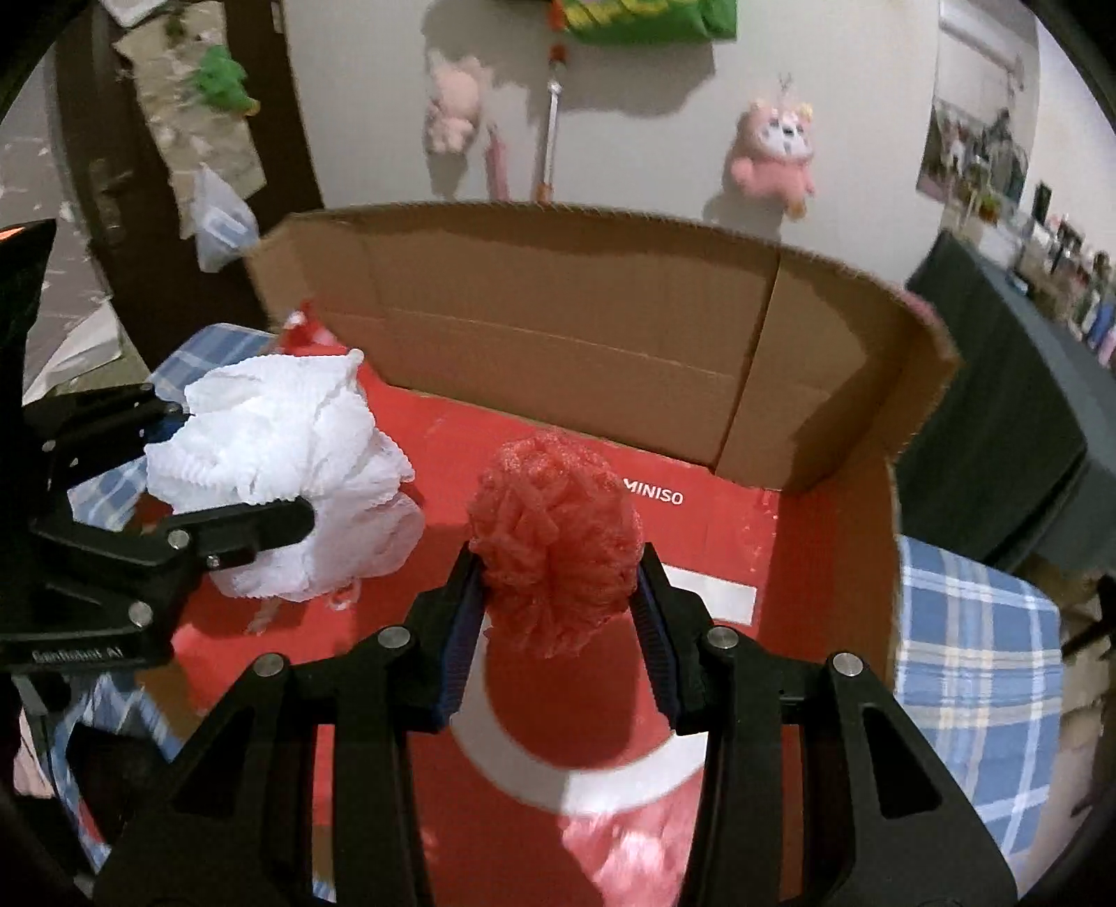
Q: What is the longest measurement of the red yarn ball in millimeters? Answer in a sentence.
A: That's around 57 mm.
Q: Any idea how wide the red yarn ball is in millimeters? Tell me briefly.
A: Around 38 mm, I'd say.
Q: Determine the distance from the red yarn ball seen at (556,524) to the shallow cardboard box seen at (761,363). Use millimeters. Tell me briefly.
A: About 132 mm.
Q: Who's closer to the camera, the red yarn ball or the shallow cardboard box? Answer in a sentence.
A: The red yarn ball sits closer.
